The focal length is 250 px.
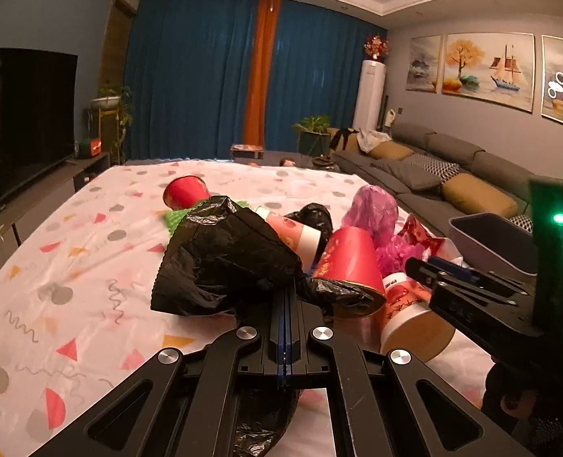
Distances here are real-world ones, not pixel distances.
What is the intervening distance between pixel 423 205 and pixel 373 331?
154.4cm

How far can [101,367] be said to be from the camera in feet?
0.475

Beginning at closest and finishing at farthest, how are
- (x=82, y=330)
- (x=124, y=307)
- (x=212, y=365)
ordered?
1. (x=212, y=365)
2. (x=82, y=330)
3. (x=124, y=307)

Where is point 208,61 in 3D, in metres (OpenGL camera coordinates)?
(-0.956, 2.157, -2.620)

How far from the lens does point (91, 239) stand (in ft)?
0.981

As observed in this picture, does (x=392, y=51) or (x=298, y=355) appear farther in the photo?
(x=392, y=51)

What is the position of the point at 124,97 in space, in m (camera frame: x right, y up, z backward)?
(-1.522, 1.255, -1.815)

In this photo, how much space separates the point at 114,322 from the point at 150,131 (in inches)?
134.65

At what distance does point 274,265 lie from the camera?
0.374ft

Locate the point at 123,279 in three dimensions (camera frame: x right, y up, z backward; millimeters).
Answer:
(-186, -60, -247)

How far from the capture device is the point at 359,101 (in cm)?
309.1

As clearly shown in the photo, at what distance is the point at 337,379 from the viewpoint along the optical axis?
6.4 cm

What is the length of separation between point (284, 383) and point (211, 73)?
346.4 centimetres

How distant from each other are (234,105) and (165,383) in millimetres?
3407

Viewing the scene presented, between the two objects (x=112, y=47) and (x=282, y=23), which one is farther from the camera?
(x=282, y=23)

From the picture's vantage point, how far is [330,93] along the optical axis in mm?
3141

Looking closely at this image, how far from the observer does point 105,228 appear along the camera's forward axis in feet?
1.090

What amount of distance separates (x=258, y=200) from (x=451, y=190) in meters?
1.809

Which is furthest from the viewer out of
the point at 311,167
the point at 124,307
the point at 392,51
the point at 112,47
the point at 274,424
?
the point at 392,51

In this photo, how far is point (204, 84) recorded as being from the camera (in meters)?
2.754

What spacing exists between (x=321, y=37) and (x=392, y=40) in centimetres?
113.7

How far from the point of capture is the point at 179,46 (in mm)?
2414
